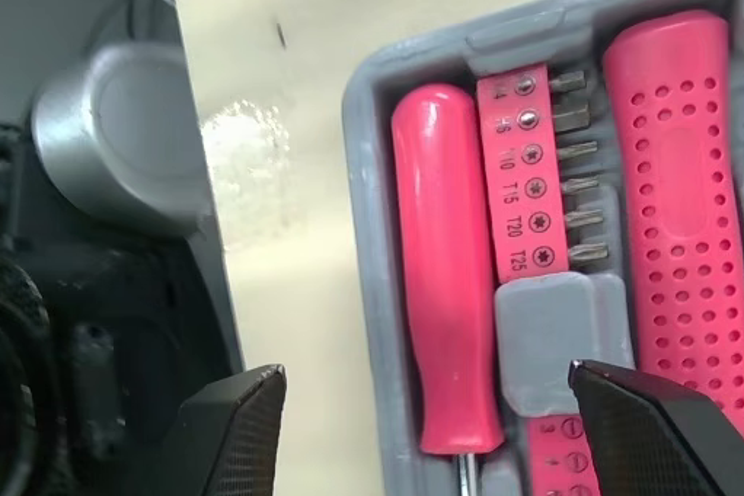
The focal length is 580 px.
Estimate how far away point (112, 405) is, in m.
0.227
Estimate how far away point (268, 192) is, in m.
0.175
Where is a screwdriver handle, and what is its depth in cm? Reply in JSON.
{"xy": [438, 169], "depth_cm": 13.2}
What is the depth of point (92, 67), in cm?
25.8
